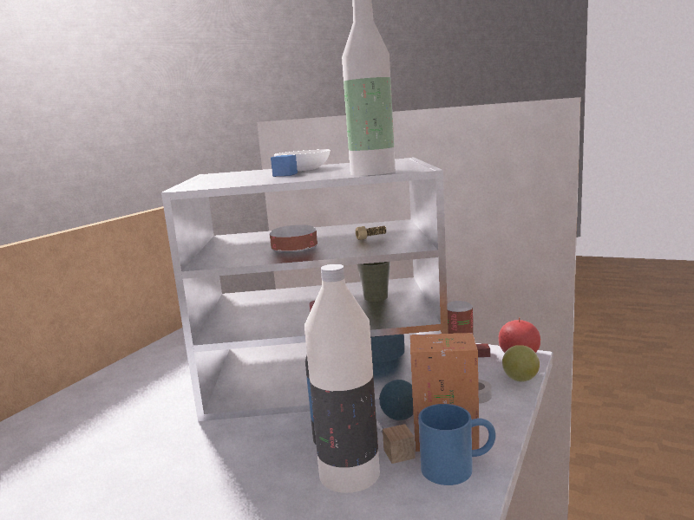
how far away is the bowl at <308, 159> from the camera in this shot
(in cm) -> 103.4 centimeters
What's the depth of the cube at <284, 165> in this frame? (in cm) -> 98.4 centimeters
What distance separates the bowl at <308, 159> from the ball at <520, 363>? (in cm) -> 53.6 centimeters
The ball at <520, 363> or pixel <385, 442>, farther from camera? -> the ball at <520, 363>
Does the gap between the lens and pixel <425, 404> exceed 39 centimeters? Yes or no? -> yes
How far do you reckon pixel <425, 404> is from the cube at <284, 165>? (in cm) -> 47.1 centimeters
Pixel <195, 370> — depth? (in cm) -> 95.6 centimeters
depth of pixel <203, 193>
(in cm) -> 88.2 centimeters
